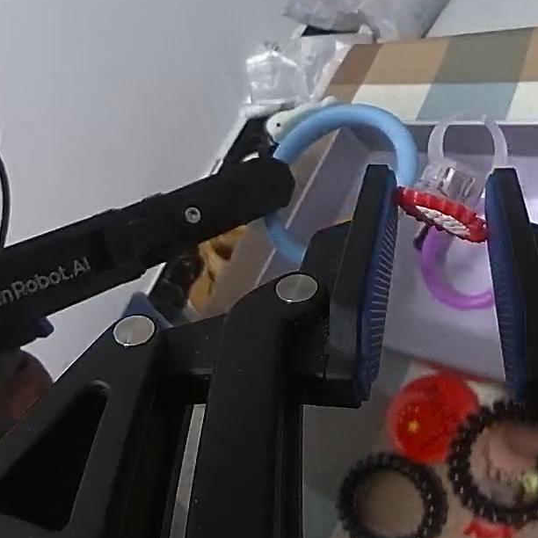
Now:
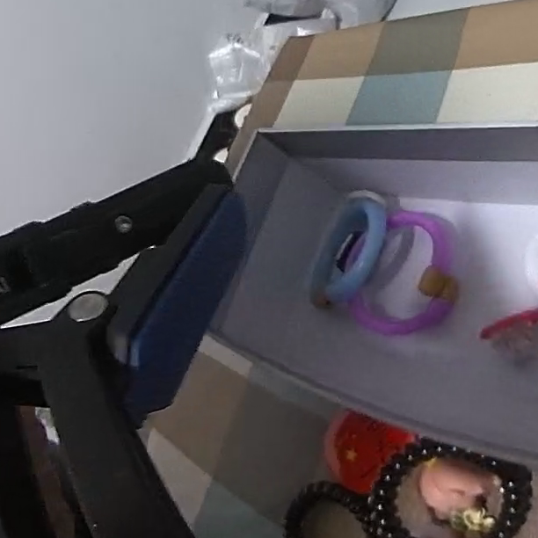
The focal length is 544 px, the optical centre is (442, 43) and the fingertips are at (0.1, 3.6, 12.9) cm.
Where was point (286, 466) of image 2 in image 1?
[341, 440]
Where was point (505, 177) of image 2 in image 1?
out of view
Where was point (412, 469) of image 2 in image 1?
[480, 433]
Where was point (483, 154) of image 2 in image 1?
out of view
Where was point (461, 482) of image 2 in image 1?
[521, 447]
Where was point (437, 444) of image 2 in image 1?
[503, 411]
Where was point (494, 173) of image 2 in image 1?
out of view
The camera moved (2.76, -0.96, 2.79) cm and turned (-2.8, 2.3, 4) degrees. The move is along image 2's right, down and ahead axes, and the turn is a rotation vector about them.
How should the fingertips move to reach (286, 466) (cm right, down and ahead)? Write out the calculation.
Match in image 1: (341, 440)
Lens distortion: too large to triangulate
Depth by eye ≈ 18.2 cm
Right of the camera ≈ -7.0 cm
Down from the camera ≈ 19.0 cm
From the fingertips = (right, down, depth) - fingertips = (-7.0, 19.0, 18.2) - (0.1, 3.6, 12.9) = (-7.1, 15.4, 5.3) cm
Is that point where the fingertips would close? no
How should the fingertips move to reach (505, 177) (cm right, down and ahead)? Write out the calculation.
Match in image 1: out of view, so can't triangulate
Depth by eye ≈ 19.9 cm
Right of the camera = (x - centre x) * depth / focal length = (505 - 442) * 19.9 / 544 = 2.3 cm
Down from the camera = (y - centre y) * depth / focal length = (177 - 43) * 19.9 / 544 = 4.9 cm
From the fingertips = (right, down, depth) - fingertips = (2.3, 4.9, 19.9) - (0.1, 3.6, 12.9) = (2.2, 1.3, 7.0) cm
Is that point where the fingertips would close? no
